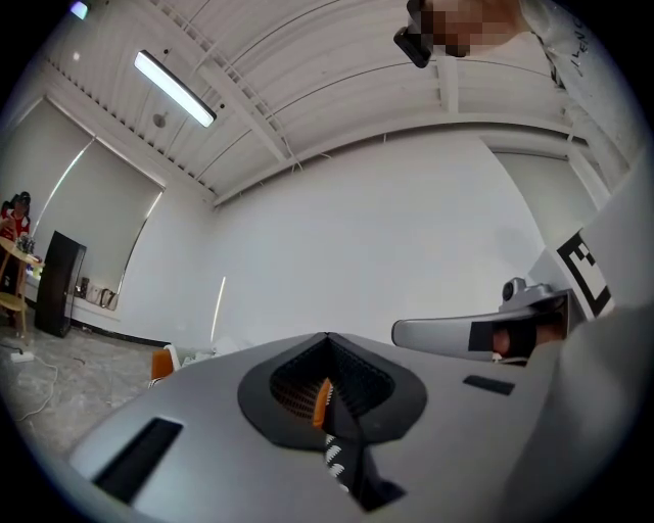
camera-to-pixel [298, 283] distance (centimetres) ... 113
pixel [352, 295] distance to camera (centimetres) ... 92
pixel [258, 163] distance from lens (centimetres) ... 193
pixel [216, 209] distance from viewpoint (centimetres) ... 260
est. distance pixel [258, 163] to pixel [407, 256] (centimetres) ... 228
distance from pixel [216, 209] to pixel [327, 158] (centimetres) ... 242
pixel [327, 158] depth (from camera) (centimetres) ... 163
